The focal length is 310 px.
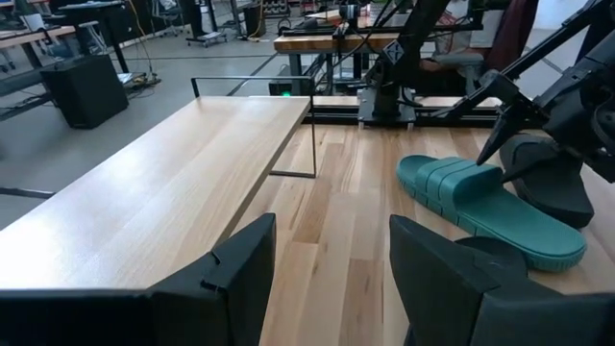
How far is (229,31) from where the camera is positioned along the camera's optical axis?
216.47 inches

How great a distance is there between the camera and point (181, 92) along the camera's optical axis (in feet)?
12.300

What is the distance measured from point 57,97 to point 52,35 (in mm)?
604

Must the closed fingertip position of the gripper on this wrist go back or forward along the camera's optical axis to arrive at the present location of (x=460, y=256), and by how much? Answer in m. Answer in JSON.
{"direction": "back", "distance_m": 0.035}

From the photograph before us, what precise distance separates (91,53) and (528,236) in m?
4.401

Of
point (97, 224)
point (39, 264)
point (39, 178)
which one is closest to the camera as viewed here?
point (39, 264)

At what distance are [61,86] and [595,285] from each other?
3710 millimetres

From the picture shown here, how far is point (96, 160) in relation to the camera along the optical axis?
2.511 metres

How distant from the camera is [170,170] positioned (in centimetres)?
35.0

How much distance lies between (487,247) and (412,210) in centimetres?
12.5

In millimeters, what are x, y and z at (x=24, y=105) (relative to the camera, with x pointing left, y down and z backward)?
(2722, -671, -2938)

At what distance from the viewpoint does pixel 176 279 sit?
0.202ft

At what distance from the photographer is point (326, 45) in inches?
64.93

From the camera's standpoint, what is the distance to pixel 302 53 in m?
1.686

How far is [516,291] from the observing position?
0.058 m

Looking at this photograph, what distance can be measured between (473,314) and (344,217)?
0.419 meters

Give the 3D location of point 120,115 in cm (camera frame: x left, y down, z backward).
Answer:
(199.3, -63.0, -325.5)

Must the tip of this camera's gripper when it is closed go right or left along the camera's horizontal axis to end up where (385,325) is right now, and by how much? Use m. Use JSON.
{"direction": "right", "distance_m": 0.072}

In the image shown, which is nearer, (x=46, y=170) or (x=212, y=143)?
(x=212, y=143)

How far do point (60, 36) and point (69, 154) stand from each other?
138.1 cm

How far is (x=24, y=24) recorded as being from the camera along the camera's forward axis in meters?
2.770

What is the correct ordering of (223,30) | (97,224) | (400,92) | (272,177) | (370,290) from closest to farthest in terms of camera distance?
(97,224), (370,290), (272,177), (400,92), (223,30)

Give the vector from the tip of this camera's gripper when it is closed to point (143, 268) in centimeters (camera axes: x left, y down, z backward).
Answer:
(13.4, 5.0, -12.1)

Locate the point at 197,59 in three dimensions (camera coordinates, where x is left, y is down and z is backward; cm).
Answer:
(173.8, -180.4, -479.8)

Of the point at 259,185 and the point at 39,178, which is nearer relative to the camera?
the point at 259,185

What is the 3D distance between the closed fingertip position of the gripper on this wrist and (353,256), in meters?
0.320
